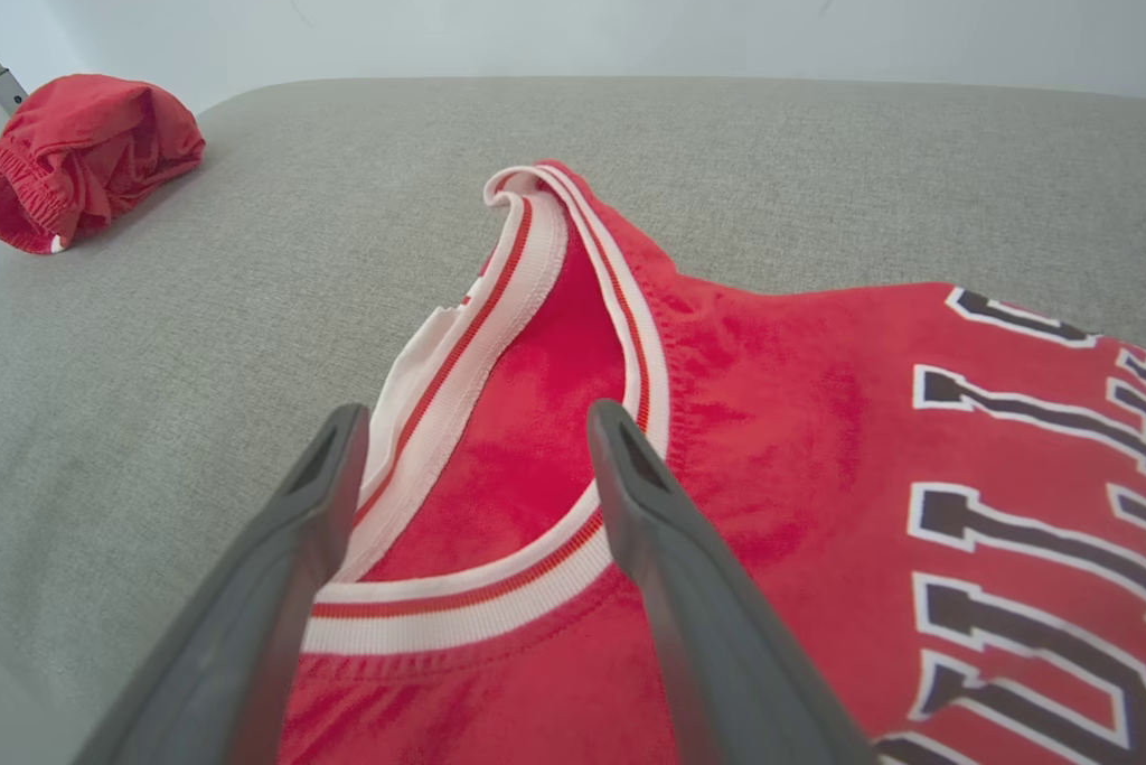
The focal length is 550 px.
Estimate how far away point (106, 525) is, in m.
0.235
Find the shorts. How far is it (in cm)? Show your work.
Location: (82, 155)
Endpoints: (32, 92), (118, 218)
Apparent size = sqrt((118 - 32)^2 + (218 - 92)^2) = 153 px
True size: about 9.7 cm
Distance from the camera = focal length * true size / apparent size = 550 * 9.7 / 153 = 34.9 cm
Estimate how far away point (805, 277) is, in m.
0.210
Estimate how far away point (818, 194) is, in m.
0.240
